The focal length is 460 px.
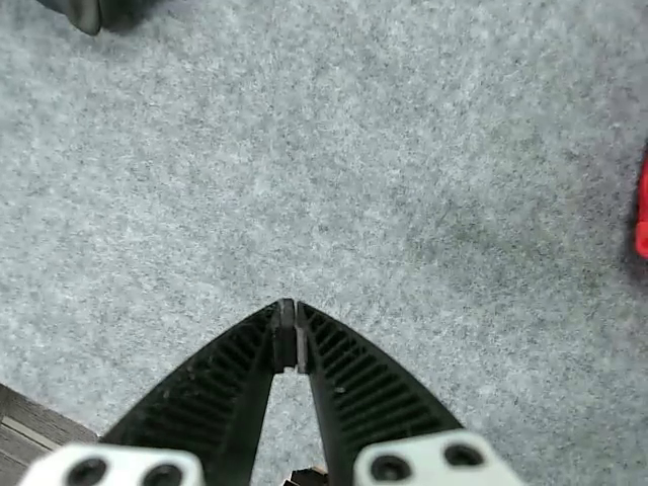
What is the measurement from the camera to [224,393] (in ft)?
0.314

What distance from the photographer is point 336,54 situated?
0.627ft

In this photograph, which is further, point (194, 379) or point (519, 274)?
point (519, 274)

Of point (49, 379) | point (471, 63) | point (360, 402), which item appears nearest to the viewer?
point (360, 402)

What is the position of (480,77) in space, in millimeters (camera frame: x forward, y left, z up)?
(189, -69, 66)

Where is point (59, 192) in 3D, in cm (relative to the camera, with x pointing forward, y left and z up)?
(22.2, 12.0, 2.2)

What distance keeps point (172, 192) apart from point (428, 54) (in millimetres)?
127

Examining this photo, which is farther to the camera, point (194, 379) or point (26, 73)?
point (26, 73)

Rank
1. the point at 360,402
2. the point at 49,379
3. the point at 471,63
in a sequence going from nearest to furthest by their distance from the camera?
the point at 360,402
the point at 471,63
the point at 49,379

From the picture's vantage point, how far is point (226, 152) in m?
0.207

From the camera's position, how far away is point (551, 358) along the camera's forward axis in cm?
21.4

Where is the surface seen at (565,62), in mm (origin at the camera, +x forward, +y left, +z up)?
(184, -102, 71)

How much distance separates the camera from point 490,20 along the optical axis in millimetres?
184

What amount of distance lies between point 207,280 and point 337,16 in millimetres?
131

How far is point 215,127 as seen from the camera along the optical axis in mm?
205

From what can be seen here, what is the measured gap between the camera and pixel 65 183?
0.220 metres

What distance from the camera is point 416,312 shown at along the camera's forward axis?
21.5 centimetres

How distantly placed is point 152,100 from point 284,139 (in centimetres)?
6.1

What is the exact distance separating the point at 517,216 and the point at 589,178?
3.2 centimetres

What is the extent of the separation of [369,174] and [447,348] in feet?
0.297

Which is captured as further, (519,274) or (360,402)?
(519,274)

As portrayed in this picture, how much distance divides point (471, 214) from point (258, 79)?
0.109 meters

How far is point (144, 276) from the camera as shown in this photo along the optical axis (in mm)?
227
